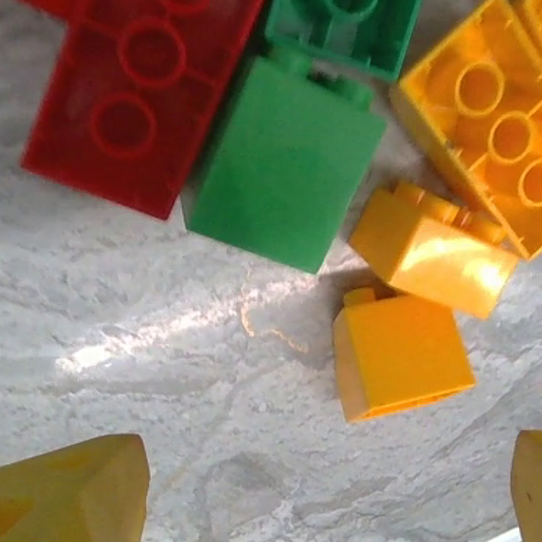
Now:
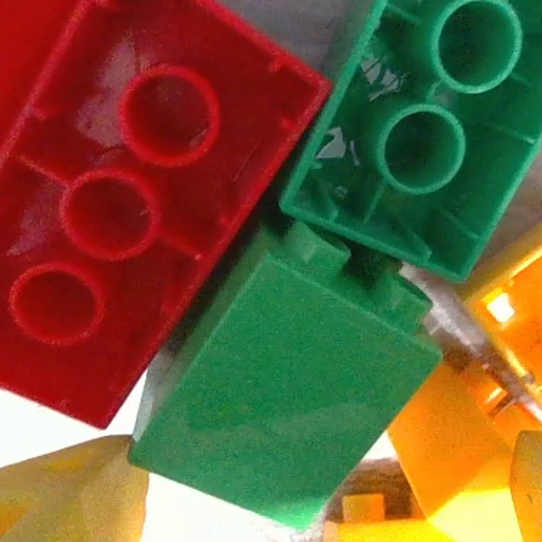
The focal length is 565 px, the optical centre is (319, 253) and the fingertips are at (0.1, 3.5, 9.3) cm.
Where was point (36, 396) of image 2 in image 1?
[117, 199]
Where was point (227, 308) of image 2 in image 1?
[239, 103]
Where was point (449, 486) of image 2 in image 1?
[400, 250]
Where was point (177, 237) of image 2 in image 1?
[197, 70]
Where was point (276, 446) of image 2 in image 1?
[285, 203]
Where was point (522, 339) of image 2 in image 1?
[442, 121]
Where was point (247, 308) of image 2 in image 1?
[253, 102]
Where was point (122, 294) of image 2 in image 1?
[166, 117]
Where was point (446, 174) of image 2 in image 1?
[372, 1]
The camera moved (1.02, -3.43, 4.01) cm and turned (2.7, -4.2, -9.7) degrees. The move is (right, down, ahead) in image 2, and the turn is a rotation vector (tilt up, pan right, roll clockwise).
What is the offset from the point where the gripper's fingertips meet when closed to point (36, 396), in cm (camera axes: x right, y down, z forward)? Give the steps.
Same point in image 1: (117, 199)
Lens distortion: small
With the camera's turn undone = (117, 199) rotated by (-2.7, 4.2, 9.7) degrees = (173, 198)
Disparity in y = 198 - 396 = -198 px
Pixels from centre = 198 - 253 = -55 px
Depth = (focal length * move down - pixels from centre * move ahead) / disparity = (565 * (-3.43) - (-55) * 4.01) / (-198) = (-1937.95 - (-220.55)) / (-198) = -1717.4 / (-198) = 8.7 cm
Right of the camera = (x - centre x) * depth / focal length = (36 - 319) * 8.7 / 565 = -4.4 cm
Down from the camera = (y - centre y) * depth / focal length = (396 - 253) * 8.7 / 565 = 2.2 cm
From the fingertips = (right, down, depth) - fingertips = (-4.4, 2.2, 8.7) - (0.1, 3.5, 9.3) = (-4.5, -1.3, -0.6) cm
Between the fingers? maybe
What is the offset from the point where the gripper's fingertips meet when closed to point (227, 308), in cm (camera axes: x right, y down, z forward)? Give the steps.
Same point in image 1: (239, 103)
Lens distortion: small
With the camera's turn undone = (239, 103) rotated by (-2.7, 4.2, 9.7) degrees = (305, 124)
Disparity in y = 124 - 308 = -184 px
Pixels from centre = 124 - 253 = -129 px
Depth = (focal length * move down - pixels from centre * move ahead) / disparity = (565 * (-3.43) - (-129) * 4.01) / (-184) = (-1937.95 - (-517.29)) / (-184) = -1420.66 / (-184) = 7.7 cm
Right of the camera = (x - centre x) * depth / focal length = (227 - 319) * 7.7 / 565 = -1.3 cm
Down from the camera = (y - centre y) * depth / focal length = (308 - 253) * 7.7 / 565 = 0.7 cm
From the fingertips = (right, down, depth) - fingertips = (-1.3, 0.7, 7.7) - (0.1, 3.5, 9.3) = (-1.4, -2.8, -1.6) cm
Between the fingers? no
